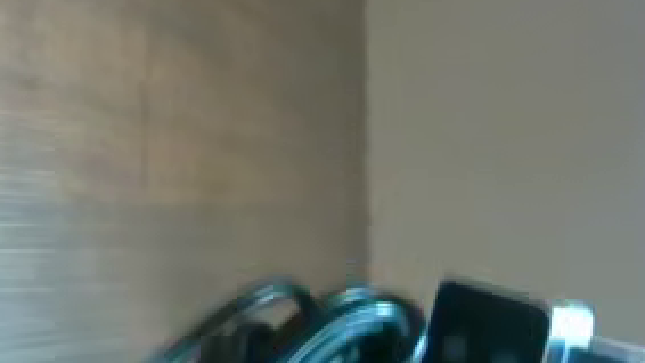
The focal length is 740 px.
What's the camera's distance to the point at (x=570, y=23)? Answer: 79 cm
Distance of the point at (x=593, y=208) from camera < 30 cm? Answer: No
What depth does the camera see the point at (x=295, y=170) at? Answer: 63 cm
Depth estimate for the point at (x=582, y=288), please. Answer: 78 cm
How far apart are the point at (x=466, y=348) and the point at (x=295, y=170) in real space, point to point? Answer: 40 cm
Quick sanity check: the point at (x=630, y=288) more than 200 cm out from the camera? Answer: No
